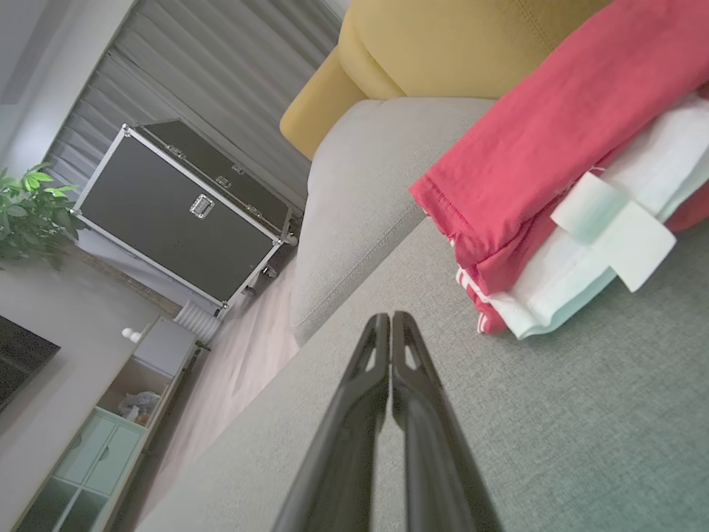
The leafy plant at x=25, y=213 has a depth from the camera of 9.0 feet.
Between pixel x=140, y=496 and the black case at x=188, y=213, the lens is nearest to pixel x=140, y=496.
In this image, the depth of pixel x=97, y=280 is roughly 10.9 feet.
